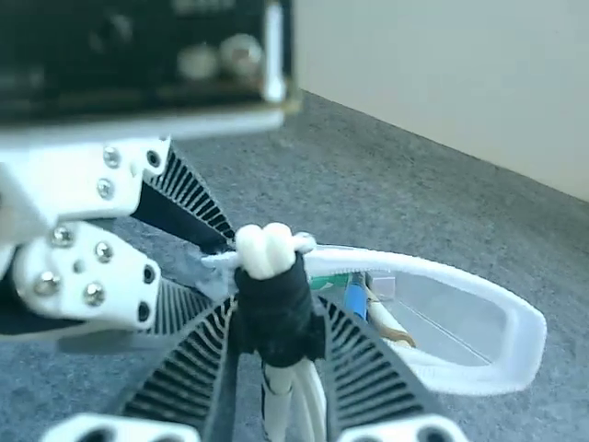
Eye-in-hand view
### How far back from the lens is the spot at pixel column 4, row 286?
3.6in

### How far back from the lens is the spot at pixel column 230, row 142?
17.1in

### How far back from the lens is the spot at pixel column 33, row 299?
3.6in

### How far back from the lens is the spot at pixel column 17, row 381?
9.5in

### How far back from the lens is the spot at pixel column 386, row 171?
18.0in

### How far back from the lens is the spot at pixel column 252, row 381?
10.6in

